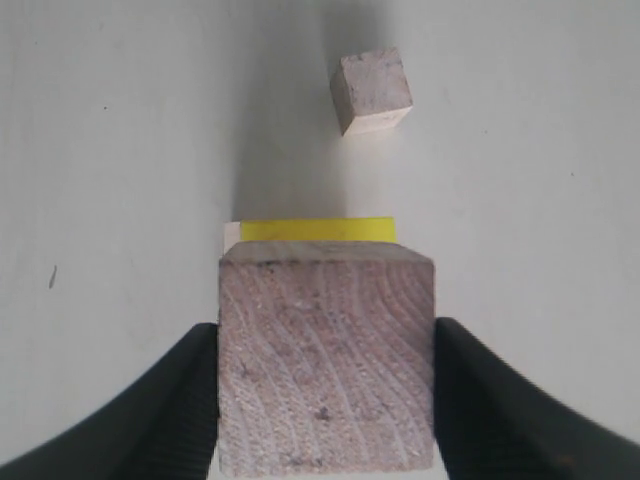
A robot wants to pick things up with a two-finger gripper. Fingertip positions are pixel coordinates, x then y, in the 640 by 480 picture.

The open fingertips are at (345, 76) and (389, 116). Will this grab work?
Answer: No

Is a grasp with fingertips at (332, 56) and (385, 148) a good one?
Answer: Yes

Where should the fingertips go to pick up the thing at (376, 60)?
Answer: [[305, 119], [423, 85]]

